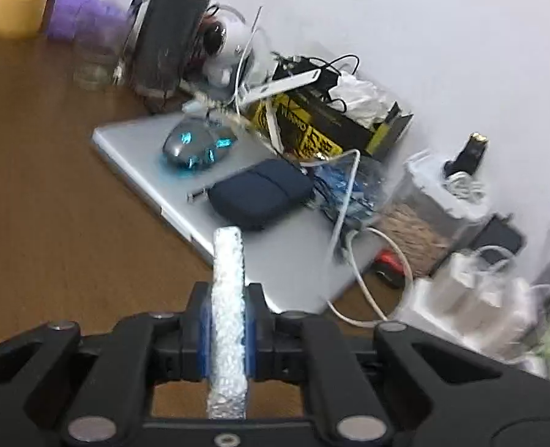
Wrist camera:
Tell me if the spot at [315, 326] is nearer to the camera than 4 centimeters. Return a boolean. False
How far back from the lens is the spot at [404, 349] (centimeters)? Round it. 8 centimeters.
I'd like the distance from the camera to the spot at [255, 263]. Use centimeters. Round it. 43 centimeters.
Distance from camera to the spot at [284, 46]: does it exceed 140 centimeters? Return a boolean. False
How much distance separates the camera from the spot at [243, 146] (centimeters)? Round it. 59 centimeters.
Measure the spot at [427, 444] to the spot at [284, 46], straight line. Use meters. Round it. 0.68 meters.
